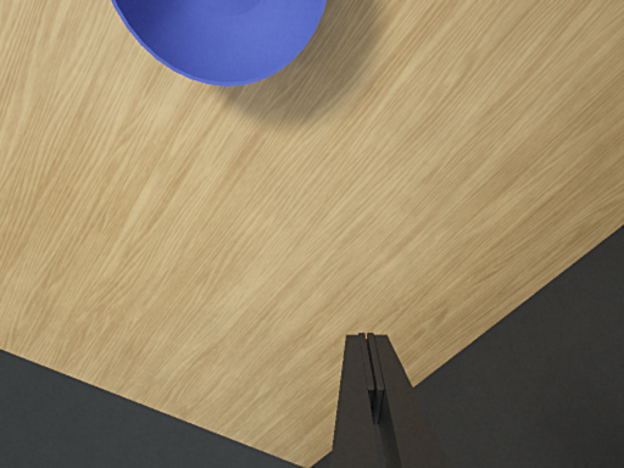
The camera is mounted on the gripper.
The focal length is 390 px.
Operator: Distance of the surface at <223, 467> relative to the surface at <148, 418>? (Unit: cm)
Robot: 55.3 cm
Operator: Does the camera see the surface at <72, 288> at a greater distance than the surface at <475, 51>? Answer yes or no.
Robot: Yes
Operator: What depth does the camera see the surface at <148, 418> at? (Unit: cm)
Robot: 192.2 cm
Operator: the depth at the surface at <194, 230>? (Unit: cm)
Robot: 46.2 cm
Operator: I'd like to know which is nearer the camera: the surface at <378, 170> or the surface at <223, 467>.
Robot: The surface at <378, 170>
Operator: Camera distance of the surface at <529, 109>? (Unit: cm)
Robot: 40.3 cm
